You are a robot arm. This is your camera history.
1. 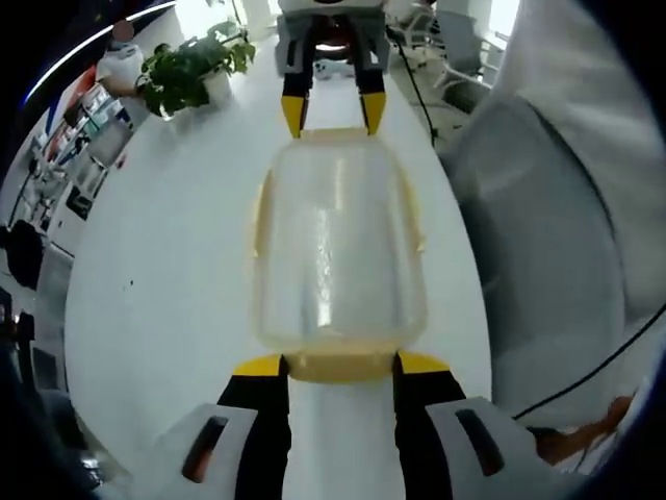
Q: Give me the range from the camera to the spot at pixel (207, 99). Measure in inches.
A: 17.5
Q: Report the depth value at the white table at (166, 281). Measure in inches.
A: 10.9
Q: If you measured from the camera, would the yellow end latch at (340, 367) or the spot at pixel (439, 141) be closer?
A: yellow end latch at (340, 367)
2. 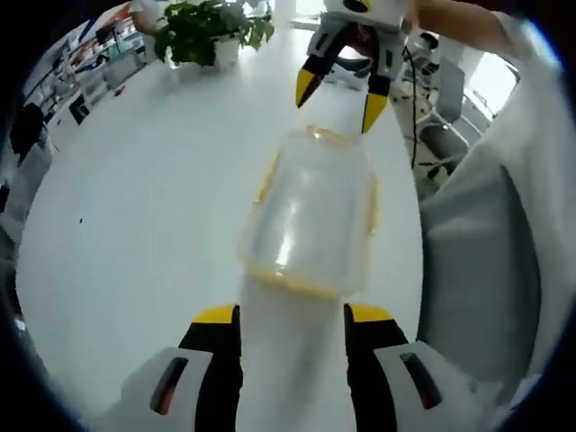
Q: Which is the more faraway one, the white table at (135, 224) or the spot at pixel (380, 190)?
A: spot at pixel (380, 190)
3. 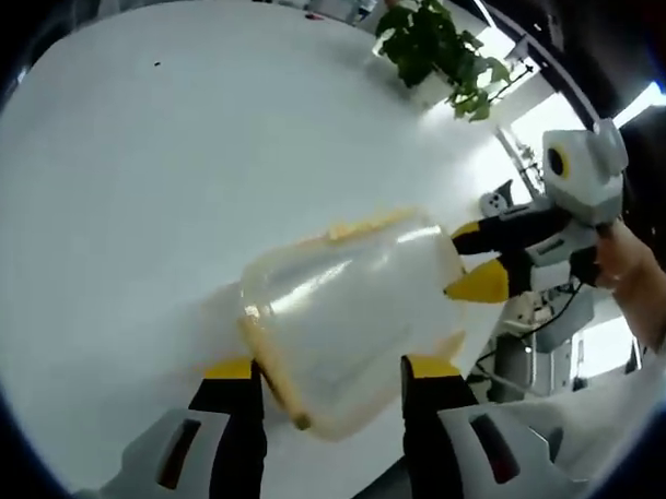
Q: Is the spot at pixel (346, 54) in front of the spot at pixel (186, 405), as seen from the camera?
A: No
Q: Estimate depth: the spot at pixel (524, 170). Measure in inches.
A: 84.0
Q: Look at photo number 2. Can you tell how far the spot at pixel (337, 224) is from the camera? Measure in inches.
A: 9.5
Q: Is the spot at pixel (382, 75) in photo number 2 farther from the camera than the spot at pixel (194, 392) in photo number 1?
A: No
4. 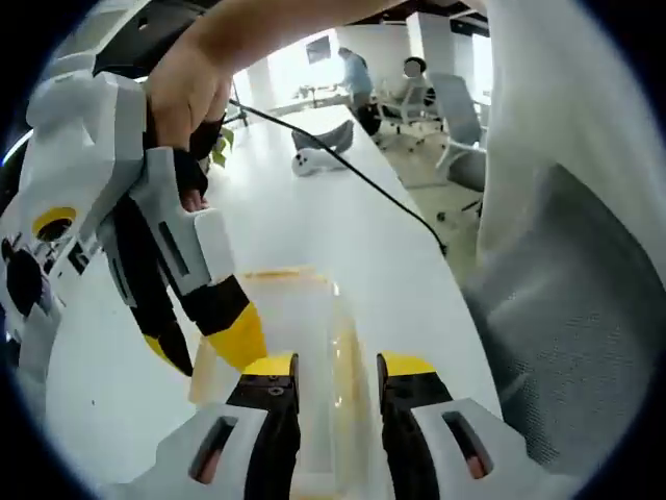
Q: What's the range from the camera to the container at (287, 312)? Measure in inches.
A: 9.3
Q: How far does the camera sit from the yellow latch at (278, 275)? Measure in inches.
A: 10.9
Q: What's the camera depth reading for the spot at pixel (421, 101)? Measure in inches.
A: 85.2
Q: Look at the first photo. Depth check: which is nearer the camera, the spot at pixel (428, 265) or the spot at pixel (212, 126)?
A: spot at pixel (428, 265)
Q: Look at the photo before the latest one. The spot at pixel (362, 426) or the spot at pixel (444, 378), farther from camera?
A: spot at pixel (362, 426)
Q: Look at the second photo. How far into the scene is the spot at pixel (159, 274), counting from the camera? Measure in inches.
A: 7.2
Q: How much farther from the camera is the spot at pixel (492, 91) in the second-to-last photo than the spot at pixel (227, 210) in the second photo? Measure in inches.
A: 38.0
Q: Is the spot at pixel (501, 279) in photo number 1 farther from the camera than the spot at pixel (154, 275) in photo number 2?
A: Yes
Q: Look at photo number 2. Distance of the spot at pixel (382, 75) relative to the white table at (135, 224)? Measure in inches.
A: 14.1
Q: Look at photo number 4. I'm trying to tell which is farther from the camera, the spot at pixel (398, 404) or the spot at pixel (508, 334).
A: spot at pixel (508, 334)
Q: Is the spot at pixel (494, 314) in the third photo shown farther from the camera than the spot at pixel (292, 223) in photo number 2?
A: Yes
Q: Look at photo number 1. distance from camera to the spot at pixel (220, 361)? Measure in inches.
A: 8.9
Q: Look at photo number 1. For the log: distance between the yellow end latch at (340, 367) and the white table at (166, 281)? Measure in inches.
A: 12.9
